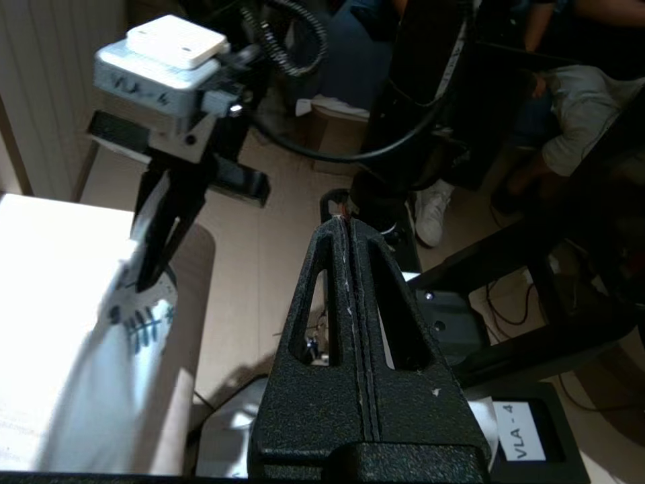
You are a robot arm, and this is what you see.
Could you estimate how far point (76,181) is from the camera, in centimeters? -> 129.0 cm
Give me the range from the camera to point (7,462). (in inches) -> 11.3 in
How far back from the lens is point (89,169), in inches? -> 56.2 in
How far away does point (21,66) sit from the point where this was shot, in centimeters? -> 85.3 cm
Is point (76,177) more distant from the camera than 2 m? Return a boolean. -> False
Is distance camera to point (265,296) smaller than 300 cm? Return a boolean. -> True
